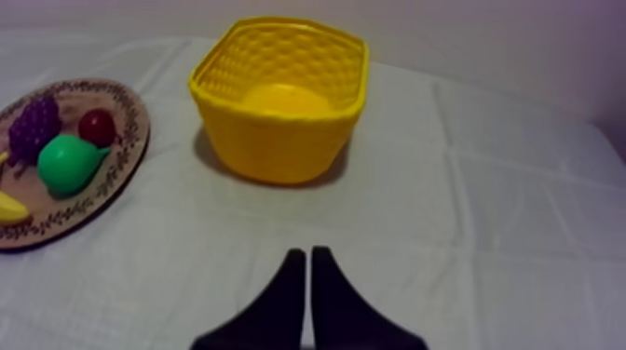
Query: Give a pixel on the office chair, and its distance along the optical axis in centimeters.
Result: I can't find the office chair in this picture.
